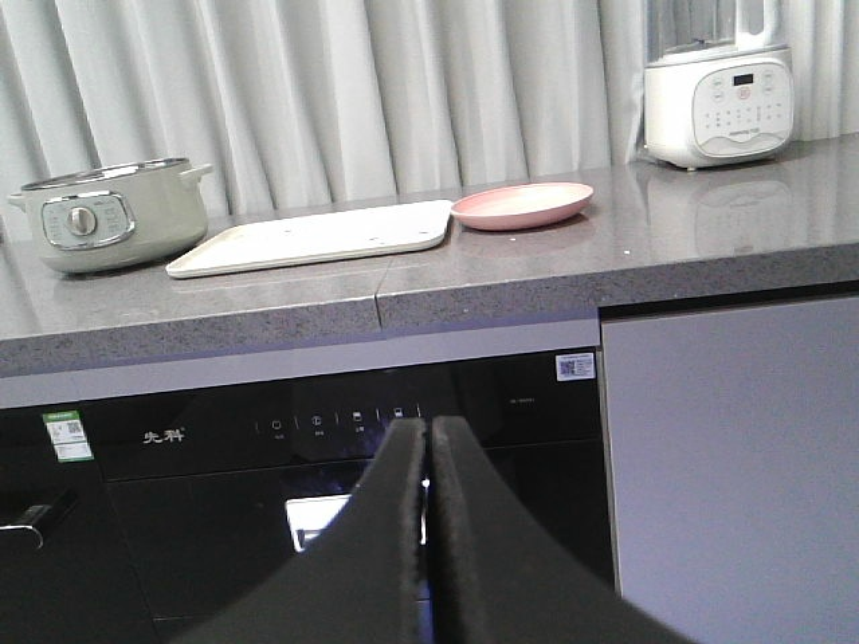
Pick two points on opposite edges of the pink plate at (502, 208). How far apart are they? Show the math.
Physical span ≈ 18.3 cm
Edges: (453, 215), (591, 198)
Span in the image = √((591 - 453)² + (215 - 198)²) = 139 px
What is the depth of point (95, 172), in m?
1.100
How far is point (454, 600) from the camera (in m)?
0.073
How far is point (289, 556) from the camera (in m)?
0.830
